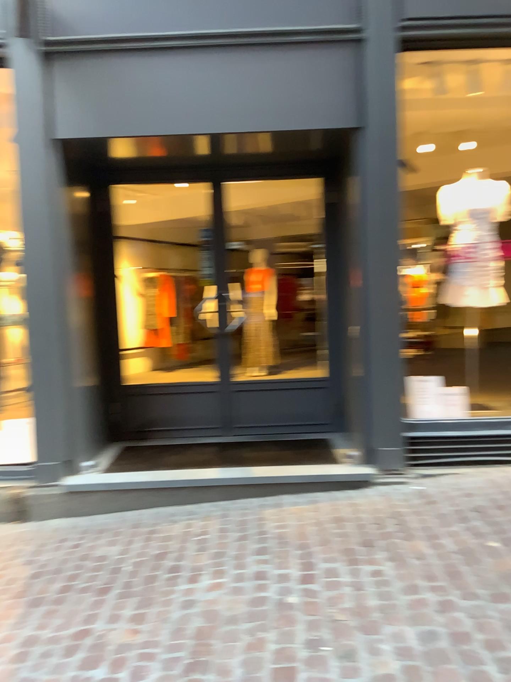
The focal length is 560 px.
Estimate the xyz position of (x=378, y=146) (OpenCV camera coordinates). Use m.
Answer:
(0.79, -1.19, 3.60)

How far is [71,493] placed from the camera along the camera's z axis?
12.5 feet

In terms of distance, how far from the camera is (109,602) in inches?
101

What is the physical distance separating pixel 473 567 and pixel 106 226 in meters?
3.60

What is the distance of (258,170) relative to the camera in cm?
447

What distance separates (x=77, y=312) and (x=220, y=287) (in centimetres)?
124

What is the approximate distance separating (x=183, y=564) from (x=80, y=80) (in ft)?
9.92

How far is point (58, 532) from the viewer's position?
11.3ft

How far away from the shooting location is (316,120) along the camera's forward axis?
365 centimetres

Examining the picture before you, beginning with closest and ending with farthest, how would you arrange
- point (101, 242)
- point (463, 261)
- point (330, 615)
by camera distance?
point (330, 615)
point (463, 261)
point (101, 242)

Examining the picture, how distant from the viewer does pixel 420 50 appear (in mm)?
3727

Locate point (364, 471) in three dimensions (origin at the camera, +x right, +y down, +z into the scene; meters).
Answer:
(0.73, 0.91, 3.73)

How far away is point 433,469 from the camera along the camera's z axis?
147 inches

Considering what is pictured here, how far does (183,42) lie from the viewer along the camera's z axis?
3.59 metres

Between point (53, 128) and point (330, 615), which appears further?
point (53, 128)

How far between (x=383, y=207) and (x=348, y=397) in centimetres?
173

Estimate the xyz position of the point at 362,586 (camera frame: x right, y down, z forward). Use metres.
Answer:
(0.47, 1.11, 2.47)

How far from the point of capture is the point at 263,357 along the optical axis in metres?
4.74

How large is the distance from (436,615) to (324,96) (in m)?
3.01

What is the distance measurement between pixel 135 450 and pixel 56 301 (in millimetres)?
1393

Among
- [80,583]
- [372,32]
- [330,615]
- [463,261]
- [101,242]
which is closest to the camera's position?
[330,615]

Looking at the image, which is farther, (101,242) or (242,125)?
(101,242)

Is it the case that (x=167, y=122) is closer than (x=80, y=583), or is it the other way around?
(x=80, y=583)
